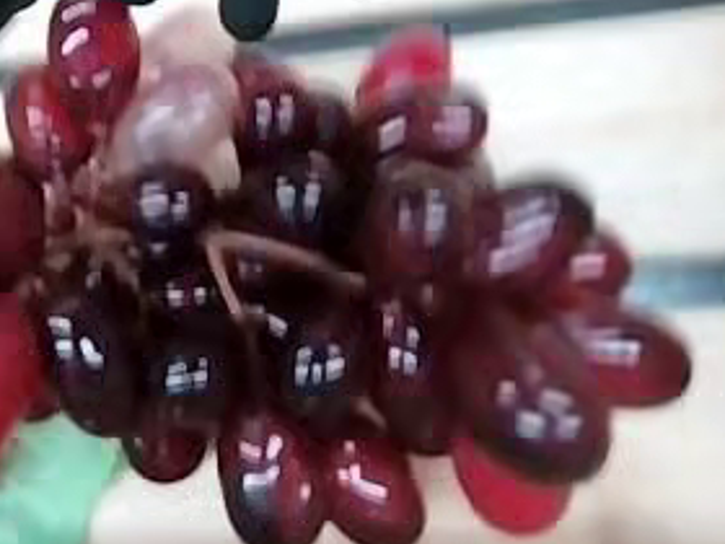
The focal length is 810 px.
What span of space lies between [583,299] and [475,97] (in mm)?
49

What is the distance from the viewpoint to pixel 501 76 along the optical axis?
24.3cm

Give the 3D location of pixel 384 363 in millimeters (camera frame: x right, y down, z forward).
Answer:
(4, 18, 168)

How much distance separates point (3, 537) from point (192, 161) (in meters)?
0.116

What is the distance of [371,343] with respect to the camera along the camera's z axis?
6.61 inches

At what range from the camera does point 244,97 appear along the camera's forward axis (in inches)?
6.99

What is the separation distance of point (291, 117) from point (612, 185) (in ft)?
0.331

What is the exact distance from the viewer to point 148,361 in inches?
6.45

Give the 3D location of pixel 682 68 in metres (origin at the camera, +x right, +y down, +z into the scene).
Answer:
(0.083, -0.055, 0.245)

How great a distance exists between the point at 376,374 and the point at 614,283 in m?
0.063

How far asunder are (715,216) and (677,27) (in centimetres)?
5.2

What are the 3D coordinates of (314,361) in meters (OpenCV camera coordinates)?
(-0.009, 0.017, 0.164)

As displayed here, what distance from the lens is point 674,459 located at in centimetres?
23.3

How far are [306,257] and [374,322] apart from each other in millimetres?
18

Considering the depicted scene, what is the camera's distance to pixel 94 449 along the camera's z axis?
21.2cm

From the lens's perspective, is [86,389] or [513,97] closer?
[86,389]

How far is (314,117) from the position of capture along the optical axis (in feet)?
0.593

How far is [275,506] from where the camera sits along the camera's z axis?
16.6 cm

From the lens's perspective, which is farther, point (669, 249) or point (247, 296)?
point (669, 249)

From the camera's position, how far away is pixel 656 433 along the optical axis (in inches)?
9.16
